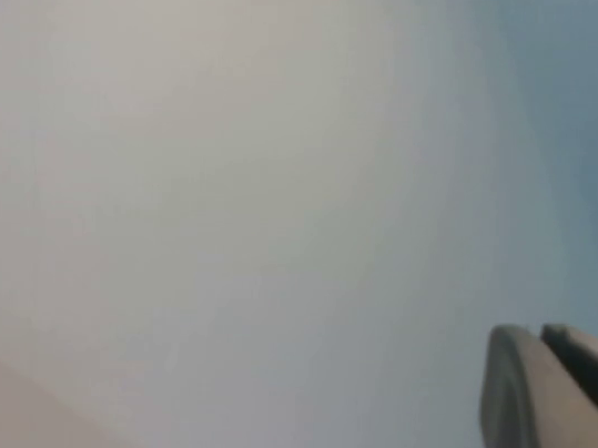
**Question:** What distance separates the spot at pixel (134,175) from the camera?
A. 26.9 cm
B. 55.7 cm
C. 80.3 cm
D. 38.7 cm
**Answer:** C. 80.3 cm

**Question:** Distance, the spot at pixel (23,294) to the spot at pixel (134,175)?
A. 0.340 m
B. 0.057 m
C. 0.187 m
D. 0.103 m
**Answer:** C. 0.187 m

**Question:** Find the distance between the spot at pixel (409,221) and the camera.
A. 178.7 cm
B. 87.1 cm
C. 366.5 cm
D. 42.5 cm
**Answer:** B. 87.1 cm

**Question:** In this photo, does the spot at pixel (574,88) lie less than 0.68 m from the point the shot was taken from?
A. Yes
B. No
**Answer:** B. No

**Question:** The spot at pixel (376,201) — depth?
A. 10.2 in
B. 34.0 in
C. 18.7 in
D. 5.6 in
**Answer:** B. 34.0 in

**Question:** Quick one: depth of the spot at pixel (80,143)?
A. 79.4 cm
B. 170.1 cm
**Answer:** A. 79.4 cm

